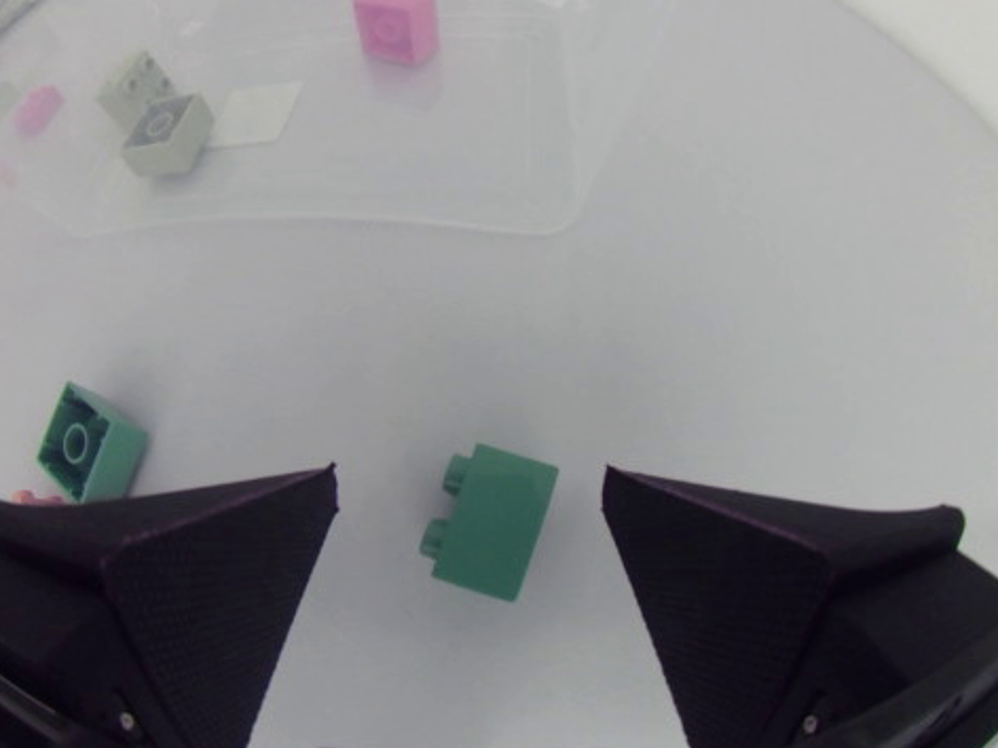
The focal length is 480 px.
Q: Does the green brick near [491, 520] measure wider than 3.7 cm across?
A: no
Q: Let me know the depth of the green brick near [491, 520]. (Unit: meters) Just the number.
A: 0.099
